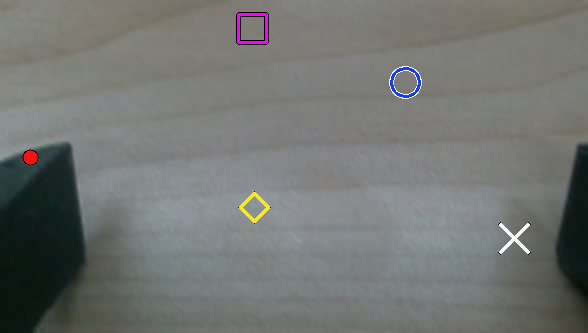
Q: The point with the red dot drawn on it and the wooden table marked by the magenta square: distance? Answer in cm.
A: 6.2
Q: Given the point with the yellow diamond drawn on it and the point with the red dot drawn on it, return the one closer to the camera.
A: point with the red dot drawn on it
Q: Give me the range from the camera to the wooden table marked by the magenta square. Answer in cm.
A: 11.8
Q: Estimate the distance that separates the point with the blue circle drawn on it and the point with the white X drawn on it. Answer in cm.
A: 4.0
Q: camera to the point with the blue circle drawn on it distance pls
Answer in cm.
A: 11.3
